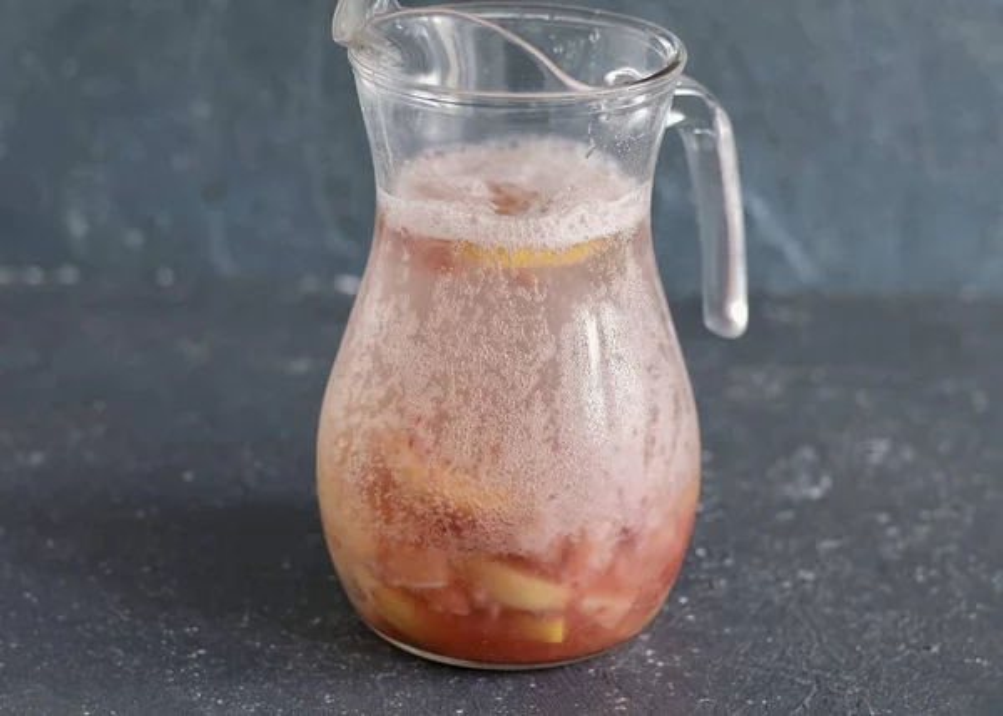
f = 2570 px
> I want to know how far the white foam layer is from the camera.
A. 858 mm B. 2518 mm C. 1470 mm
A
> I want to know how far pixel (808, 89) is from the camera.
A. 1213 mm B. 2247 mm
A
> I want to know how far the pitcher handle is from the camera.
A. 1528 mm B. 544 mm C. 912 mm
C
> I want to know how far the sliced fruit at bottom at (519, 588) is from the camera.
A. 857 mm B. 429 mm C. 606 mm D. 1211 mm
A
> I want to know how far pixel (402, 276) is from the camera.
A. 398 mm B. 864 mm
B
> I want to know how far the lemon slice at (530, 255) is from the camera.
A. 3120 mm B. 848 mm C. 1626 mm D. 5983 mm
B
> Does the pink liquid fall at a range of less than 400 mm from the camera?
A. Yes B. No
B
